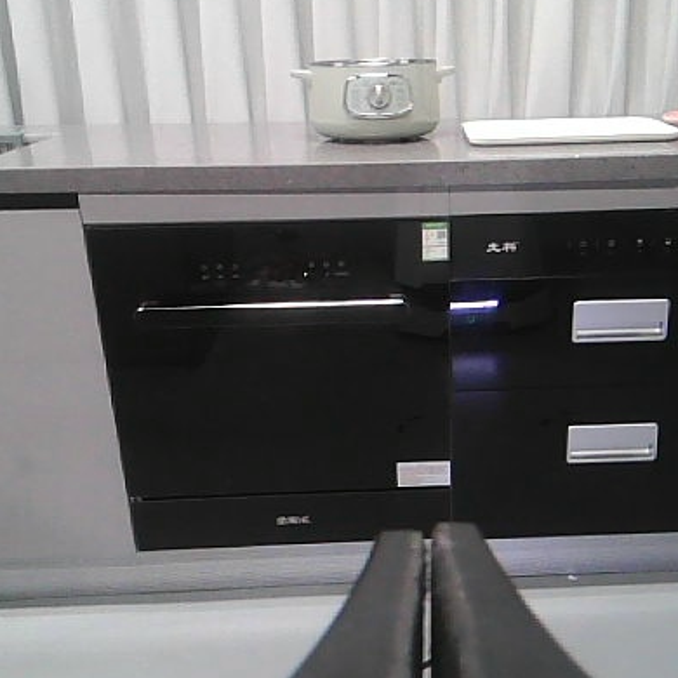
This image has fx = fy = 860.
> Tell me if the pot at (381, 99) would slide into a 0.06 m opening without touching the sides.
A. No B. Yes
A.
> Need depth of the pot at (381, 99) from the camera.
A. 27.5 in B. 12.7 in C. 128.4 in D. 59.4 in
D.
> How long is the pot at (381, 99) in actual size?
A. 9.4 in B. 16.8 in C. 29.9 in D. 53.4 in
A.
